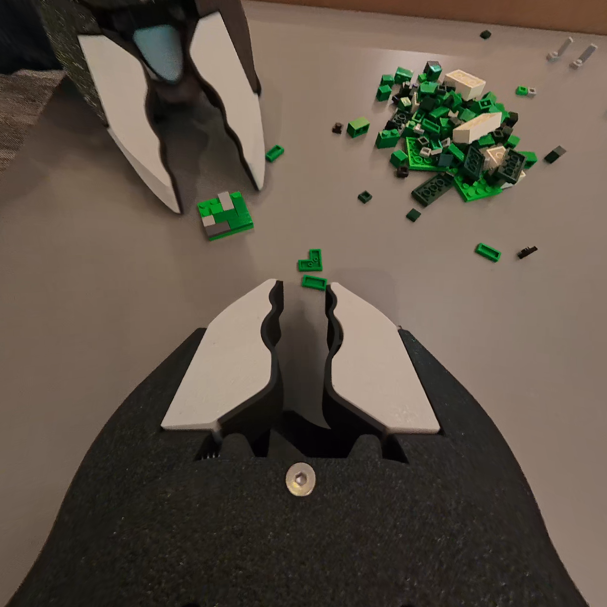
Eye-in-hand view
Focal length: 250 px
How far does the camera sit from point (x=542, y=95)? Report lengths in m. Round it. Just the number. 0.25
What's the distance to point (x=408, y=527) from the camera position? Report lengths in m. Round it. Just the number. 0.04
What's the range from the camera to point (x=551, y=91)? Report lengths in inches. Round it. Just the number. 10
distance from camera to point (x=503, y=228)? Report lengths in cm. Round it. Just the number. 19
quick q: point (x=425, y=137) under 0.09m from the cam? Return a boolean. False
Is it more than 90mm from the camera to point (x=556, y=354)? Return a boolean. True
